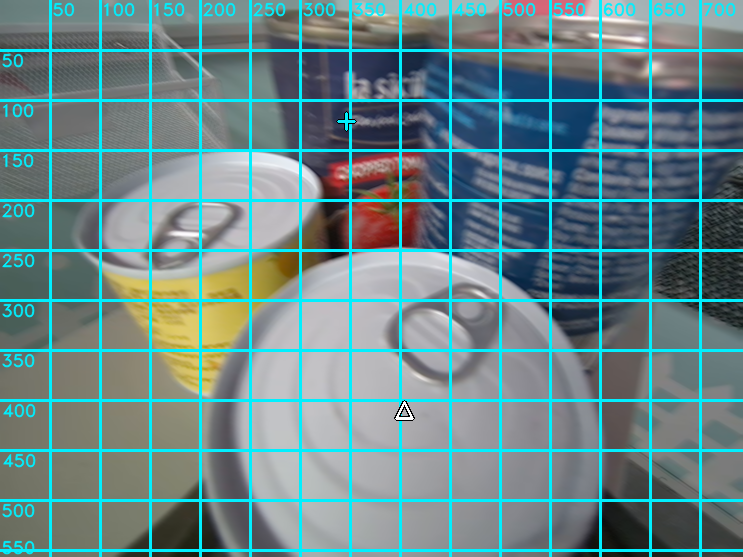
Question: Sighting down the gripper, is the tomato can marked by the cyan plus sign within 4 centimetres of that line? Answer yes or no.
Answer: No.

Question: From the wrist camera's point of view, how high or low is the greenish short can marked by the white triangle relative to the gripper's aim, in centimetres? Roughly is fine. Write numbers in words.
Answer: Four centimetres up.

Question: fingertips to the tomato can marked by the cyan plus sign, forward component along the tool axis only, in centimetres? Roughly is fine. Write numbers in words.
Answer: Six centimetres.

